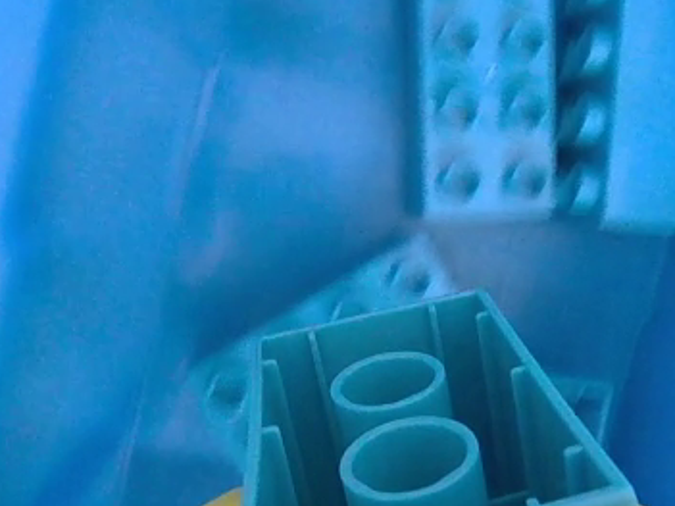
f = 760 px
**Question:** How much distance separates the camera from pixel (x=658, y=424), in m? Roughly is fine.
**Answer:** 0.18 meters

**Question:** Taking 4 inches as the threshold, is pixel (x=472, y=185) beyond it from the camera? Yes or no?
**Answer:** yes

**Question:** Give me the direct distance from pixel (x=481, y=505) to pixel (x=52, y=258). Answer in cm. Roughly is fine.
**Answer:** 6 centimeters

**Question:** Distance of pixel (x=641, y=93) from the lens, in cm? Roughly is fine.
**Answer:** 16 centimeters

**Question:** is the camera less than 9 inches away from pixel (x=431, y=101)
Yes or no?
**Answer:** yes

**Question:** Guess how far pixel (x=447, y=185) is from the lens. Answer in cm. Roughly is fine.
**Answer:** 17 centimeters

